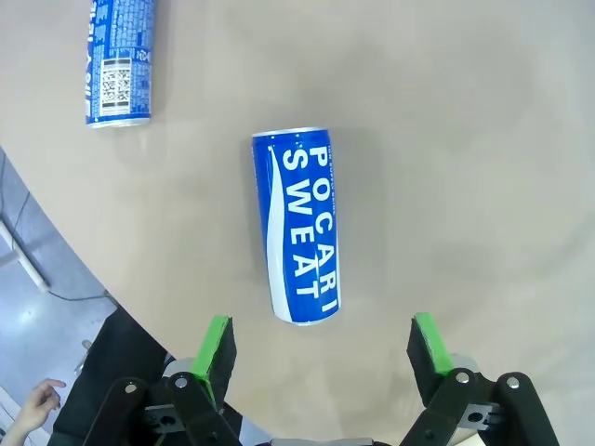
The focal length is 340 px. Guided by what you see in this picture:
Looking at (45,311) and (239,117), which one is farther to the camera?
(45,311)

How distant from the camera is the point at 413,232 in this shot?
254 millimetres

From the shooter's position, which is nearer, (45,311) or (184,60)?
(184,60)

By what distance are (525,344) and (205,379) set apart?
0.326 metres

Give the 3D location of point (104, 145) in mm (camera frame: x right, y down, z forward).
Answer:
(-168, -73, 256)

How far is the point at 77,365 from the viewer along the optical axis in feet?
4.965

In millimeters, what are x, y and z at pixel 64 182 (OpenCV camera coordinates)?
(-223, -45, 269)

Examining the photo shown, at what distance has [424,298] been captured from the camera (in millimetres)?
269

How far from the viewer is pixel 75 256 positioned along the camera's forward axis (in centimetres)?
131.0

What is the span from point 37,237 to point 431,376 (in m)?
1.785

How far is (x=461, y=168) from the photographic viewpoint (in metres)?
0.236

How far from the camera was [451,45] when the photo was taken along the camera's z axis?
209mm

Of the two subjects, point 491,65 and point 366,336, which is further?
point 366,336

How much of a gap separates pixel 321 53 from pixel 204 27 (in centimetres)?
9.3

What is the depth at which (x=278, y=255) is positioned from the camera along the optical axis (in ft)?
0.709

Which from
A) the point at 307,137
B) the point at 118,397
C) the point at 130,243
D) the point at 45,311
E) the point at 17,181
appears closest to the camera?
the point at 118,397

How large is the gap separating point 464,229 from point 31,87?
431mm

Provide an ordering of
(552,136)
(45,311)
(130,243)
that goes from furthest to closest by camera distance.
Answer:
(45,311), (130,243), (552,136)

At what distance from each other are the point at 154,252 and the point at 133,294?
5.5cm

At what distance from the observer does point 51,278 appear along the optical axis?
1362mm

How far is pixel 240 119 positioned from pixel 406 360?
257 millimetres

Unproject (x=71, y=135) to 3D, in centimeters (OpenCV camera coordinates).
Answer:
(-20.9, -8.7, 25.6)

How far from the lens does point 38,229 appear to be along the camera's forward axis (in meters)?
1.296
